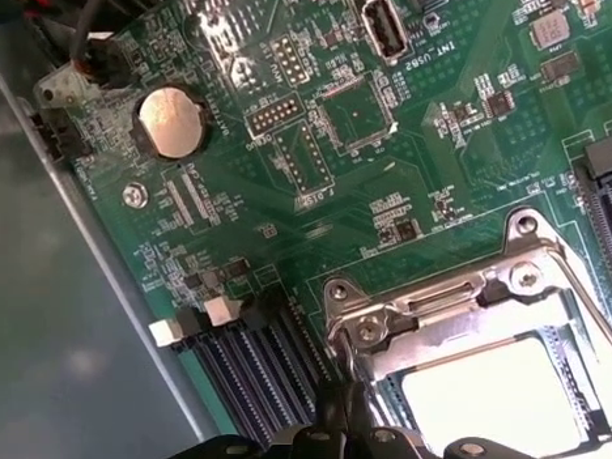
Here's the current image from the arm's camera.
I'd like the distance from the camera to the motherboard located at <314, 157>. about 0.146 m
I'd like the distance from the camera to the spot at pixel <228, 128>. about 0.149 m
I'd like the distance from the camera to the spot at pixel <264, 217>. about 0.155 m
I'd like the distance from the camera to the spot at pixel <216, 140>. about 0.151 m
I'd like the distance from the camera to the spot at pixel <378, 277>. about 0.152 m
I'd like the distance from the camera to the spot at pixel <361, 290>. about 0.154 m
